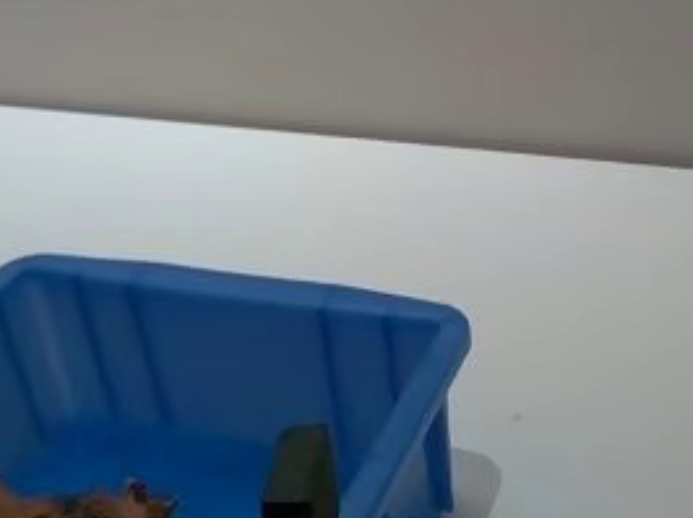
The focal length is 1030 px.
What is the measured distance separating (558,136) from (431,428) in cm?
27.5

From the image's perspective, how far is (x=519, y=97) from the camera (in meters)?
0.559

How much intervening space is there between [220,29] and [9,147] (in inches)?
5.55

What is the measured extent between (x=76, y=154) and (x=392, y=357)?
12.74 inches

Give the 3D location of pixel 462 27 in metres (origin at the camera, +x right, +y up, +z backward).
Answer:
(0.063, 0.126, -0.547)

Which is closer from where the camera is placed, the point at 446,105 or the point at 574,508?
the point at 574,508

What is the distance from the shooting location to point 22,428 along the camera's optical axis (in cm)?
40.3

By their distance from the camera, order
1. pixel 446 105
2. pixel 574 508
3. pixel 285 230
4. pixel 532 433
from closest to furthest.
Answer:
1. pixel 574 508
2. pixel 532 433
3. pixel 285 230
4. pixel 446 105

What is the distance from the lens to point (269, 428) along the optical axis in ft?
1.284

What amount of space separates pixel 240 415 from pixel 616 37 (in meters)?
0.278

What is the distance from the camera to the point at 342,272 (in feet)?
1.621

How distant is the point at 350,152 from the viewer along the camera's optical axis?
0.580 m

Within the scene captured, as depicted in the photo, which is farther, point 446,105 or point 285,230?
point 446,105

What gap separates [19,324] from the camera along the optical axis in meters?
0.395

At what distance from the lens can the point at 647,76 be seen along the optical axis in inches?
20.67

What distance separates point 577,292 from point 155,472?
0.193m

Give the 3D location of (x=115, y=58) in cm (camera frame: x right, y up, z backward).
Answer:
(-13.6, 12.2, -64.2)

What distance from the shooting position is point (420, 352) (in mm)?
347

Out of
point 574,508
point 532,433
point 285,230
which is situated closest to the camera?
point 574,508

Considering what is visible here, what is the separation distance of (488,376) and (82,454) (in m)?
0.157

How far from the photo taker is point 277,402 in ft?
1.262

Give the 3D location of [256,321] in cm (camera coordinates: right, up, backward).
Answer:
(-3.0, -2.1, -36.9)
